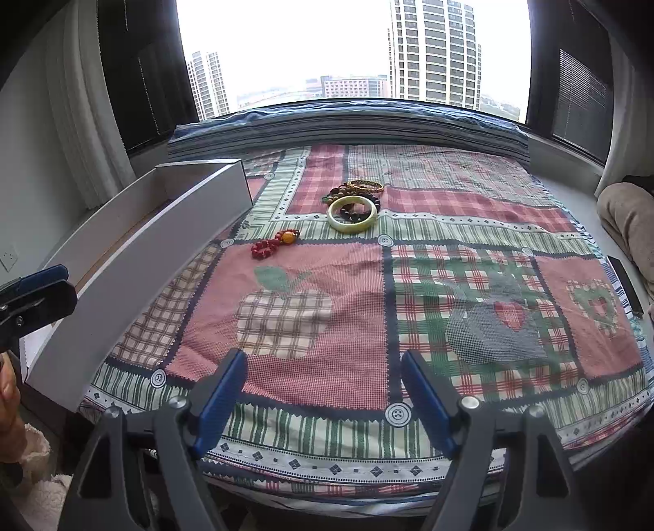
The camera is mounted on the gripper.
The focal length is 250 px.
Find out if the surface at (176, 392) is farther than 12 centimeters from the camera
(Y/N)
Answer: Y.
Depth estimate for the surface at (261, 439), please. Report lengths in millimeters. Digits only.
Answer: 182
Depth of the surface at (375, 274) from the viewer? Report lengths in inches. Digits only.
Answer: 12.0
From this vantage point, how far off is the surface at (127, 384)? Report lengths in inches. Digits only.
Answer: 8.4
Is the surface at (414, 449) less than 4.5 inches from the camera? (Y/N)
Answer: N.
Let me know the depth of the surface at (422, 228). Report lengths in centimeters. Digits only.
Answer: 35.8
